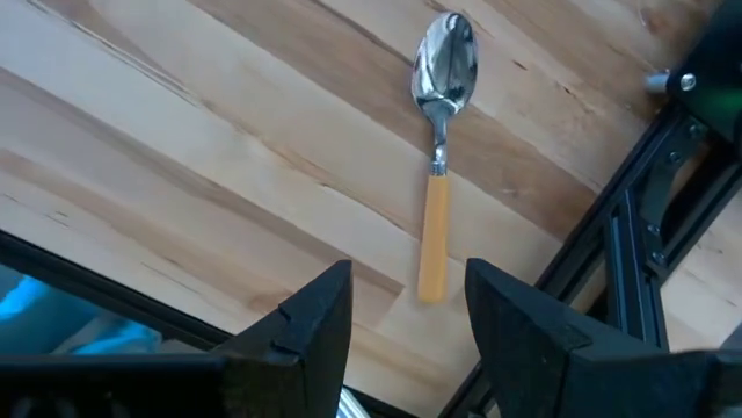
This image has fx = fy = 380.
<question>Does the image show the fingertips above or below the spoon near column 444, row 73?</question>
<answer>Below.</answer>
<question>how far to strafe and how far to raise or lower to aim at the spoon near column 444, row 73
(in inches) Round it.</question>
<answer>1 in right, 2 in up.</answer>
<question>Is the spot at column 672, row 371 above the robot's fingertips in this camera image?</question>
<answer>No.</answer>
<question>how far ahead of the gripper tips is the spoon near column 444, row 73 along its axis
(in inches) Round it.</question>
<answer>Approximately 6 in.</answer>
